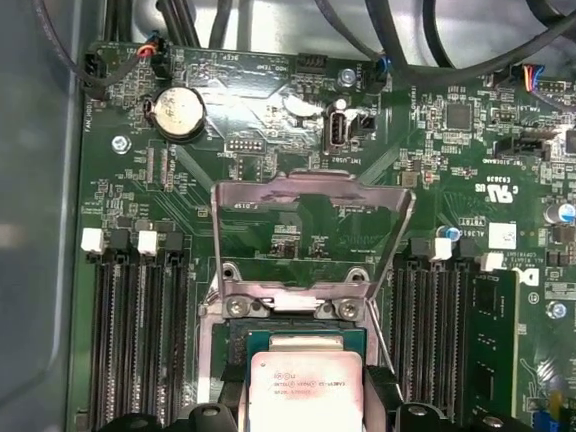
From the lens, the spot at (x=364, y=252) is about 0.173 meters away.
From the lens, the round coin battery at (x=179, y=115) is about 0.164 meters away.
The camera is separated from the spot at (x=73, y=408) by 0.156 meters.
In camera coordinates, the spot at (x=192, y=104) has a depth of 0.164 meters.
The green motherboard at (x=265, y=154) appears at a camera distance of 0.172 meters.
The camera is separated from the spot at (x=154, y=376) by 0.159 meters.
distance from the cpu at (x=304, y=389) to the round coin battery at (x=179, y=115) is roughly 0.120 meters
